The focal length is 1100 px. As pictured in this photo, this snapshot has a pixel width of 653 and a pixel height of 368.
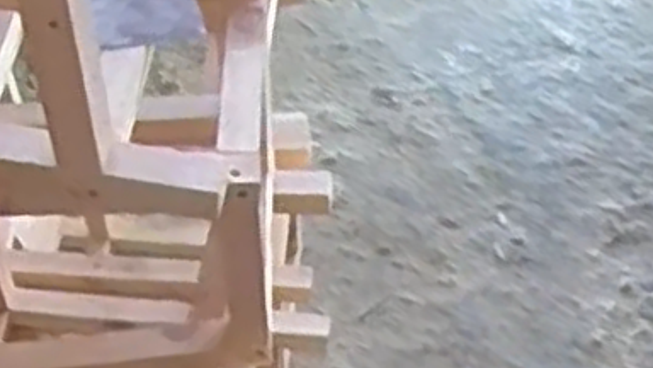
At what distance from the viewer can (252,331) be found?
1.025 m

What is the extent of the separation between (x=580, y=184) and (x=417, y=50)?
1.542 feet

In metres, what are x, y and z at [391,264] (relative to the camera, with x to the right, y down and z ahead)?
(0.110, 0.133, 1.833)

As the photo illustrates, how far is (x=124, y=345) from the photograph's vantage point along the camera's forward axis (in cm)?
105.0

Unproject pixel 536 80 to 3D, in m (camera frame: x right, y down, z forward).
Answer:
(0.391, -0.191, 2.022)

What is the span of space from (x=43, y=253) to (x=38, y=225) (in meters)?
0.037

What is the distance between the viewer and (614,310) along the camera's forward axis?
1.692 meters

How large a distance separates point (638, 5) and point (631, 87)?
263 mm

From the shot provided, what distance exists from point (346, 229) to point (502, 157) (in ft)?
1.023

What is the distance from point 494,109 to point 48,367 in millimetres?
1135

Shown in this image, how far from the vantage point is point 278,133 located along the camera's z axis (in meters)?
1.214

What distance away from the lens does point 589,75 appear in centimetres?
202.2

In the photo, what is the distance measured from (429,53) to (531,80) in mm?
221

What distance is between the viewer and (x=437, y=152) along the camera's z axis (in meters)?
1.947

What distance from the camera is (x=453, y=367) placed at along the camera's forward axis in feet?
5.456

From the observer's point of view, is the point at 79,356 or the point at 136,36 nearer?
the point at 136,36

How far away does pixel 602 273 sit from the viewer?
1734 millimetres

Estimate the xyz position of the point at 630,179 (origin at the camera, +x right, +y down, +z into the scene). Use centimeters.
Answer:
(51.4, -0.7, 183.8)

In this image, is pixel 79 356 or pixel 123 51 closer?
pixel 123 51

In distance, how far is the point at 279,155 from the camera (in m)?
1.227
